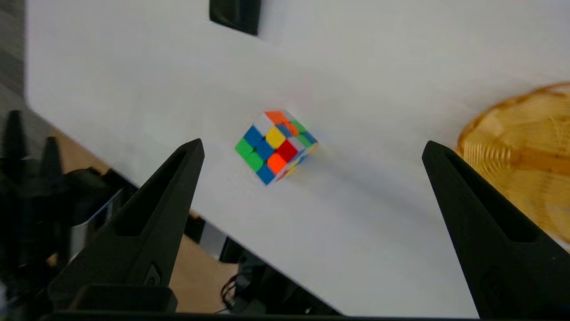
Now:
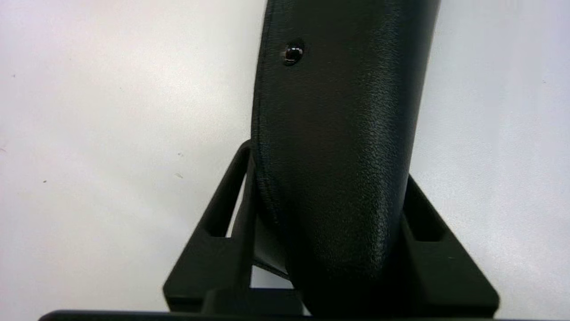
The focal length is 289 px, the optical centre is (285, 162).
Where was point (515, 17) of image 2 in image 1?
out of view
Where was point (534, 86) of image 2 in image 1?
out of view
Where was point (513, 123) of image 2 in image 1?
out of view
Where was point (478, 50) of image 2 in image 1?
out of view
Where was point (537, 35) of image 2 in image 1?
out of view
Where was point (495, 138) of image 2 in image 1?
out of view
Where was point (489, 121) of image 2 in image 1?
out of view
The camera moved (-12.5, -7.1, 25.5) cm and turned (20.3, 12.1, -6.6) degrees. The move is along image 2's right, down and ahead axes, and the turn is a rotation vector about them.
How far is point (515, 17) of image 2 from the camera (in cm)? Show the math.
In image 1: out of view, so can't triangulate
Estimated depth ≈ 15.1 cm
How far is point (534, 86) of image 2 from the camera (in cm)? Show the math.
In image 1: out of view, so can't triangulate
Estimated depth ≈ 14.1 cm
